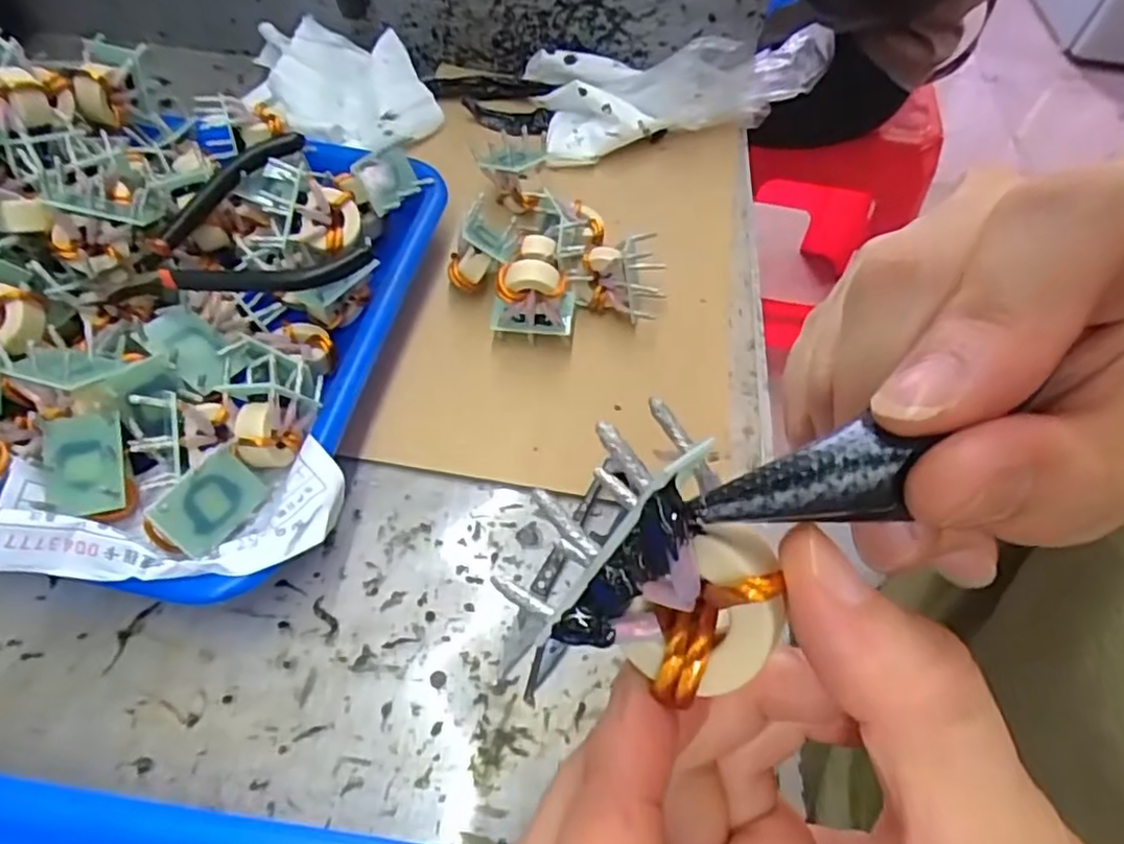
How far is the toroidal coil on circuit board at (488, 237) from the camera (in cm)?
35.2
